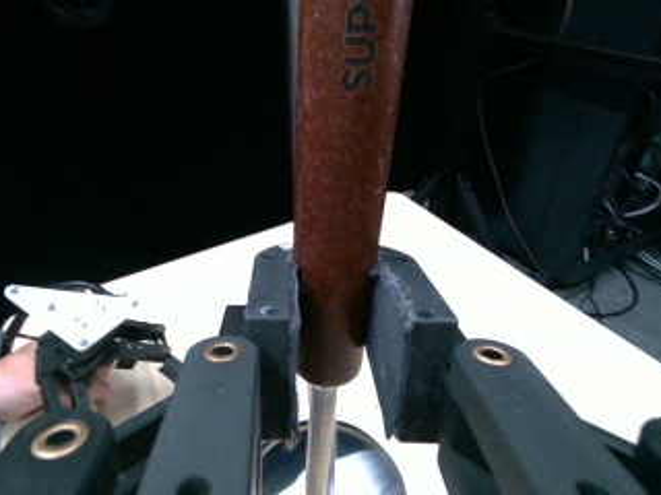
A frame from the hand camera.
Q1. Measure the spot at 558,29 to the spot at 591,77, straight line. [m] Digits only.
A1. 0.146

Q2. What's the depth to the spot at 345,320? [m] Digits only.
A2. 0.094

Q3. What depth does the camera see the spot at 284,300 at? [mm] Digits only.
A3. 78

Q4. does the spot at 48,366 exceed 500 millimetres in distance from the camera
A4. no

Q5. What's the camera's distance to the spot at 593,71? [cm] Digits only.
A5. 113.1

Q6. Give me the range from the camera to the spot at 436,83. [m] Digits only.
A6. 1.423

